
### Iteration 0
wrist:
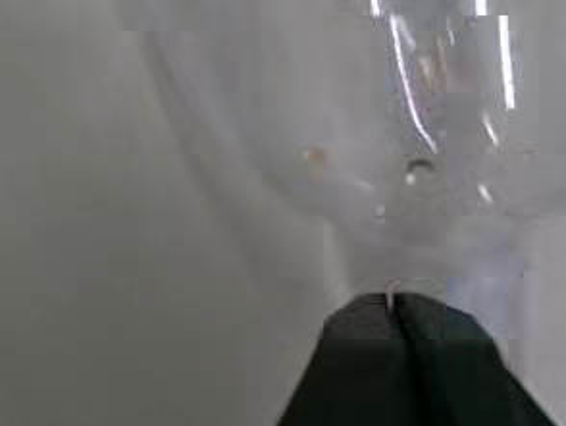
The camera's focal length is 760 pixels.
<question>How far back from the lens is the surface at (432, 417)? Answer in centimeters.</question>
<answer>6.7 centimetres</answer>
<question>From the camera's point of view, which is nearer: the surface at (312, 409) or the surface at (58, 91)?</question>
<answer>the surface at (312, 409)</answer>
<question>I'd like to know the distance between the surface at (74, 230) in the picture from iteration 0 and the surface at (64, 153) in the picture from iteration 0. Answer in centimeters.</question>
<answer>1.0 centimetres</answer>

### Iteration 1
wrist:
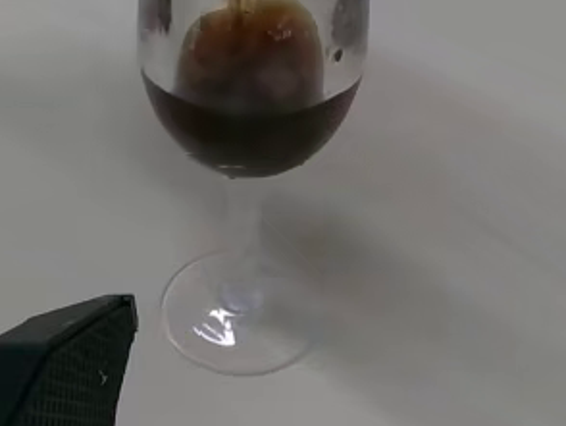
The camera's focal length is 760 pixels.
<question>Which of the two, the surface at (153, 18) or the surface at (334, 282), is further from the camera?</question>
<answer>the surface at (334, 282)</answer>
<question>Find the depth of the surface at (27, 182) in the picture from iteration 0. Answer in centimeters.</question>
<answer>9.9 centimetres</answer>

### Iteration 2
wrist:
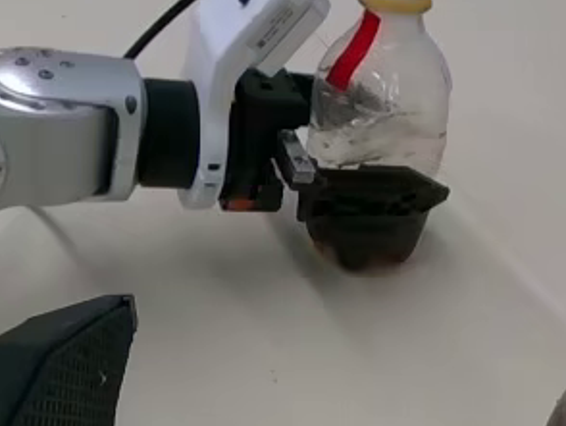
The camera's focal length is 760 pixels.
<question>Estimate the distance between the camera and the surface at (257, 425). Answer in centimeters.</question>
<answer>32.0 centimetres</answer>
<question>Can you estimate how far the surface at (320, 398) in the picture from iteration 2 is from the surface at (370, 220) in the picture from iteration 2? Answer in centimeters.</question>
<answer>8.9 centimetres</answer>
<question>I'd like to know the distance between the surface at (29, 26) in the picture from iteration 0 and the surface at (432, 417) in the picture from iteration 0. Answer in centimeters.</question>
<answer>6.8 centimetres</answer>
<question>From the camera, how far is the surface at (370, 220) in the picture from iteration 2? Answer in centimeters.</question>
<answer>36.6 centimetres</answer>
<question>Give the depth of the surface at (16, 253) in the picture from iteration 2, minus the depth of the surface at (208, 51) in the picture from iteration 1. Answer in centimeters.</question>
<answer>16.9 centimetres</answer>
